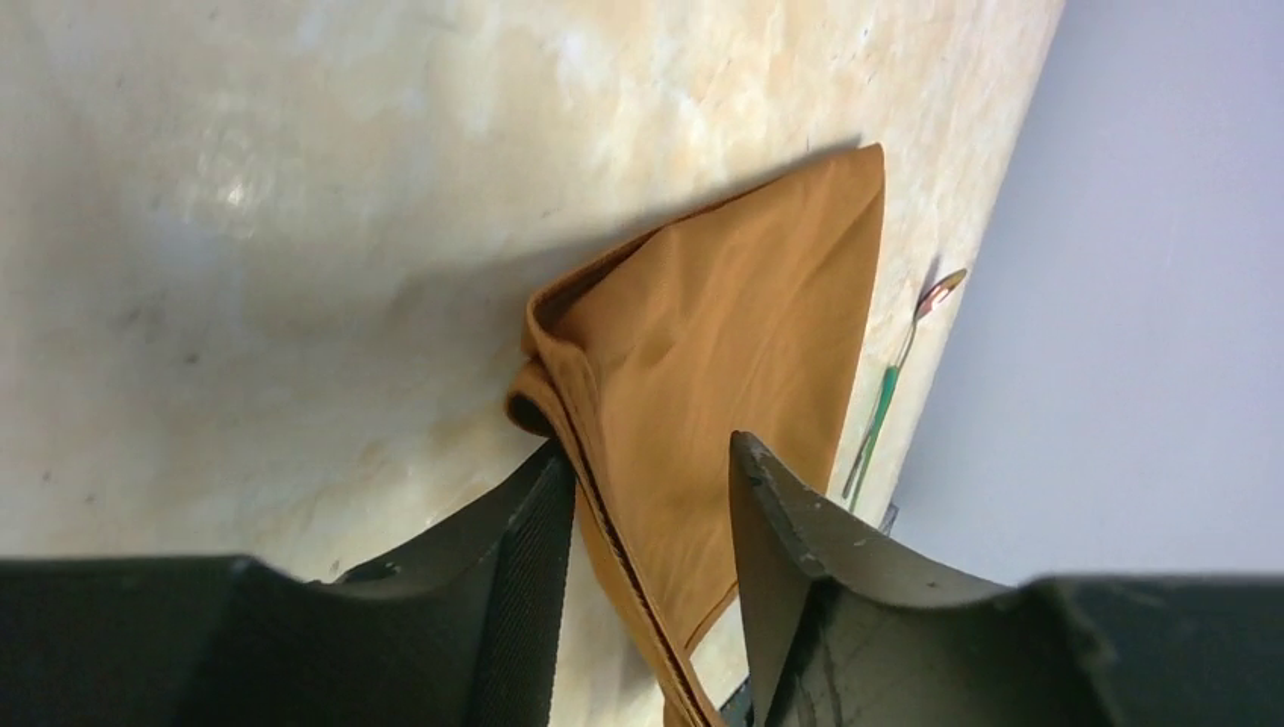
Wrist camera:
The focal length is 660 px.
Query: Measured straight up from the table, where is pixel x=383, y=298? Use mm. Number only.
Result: 0
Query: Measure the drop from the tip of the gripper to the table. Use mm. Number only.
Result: 40
